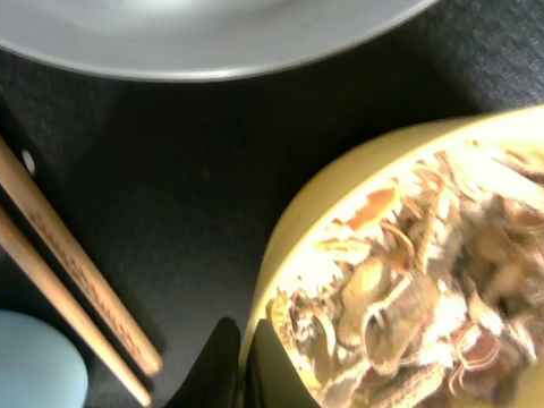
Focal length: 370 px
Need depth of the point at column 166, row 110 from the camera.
10.1 cm

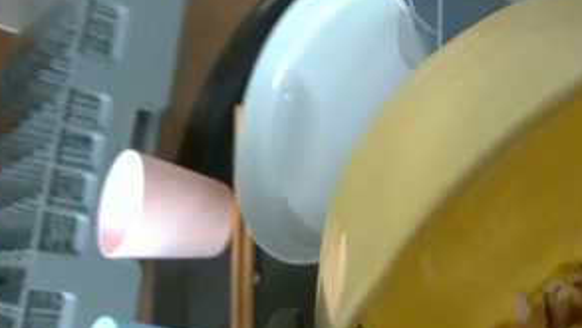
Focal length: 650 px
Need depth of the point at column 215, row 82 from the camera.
54.7 cm

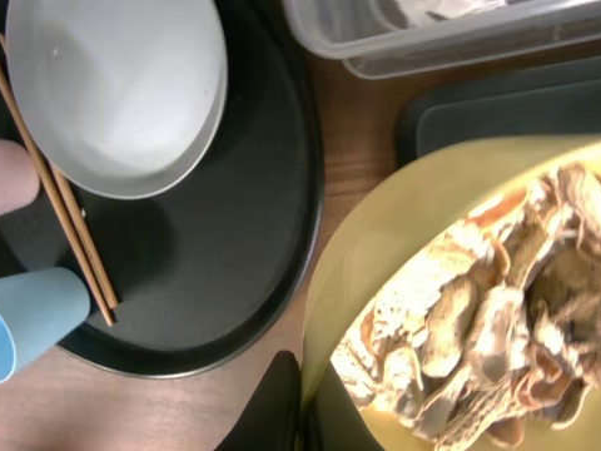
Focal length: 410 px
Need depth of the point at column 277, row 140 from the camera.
28.0 cm

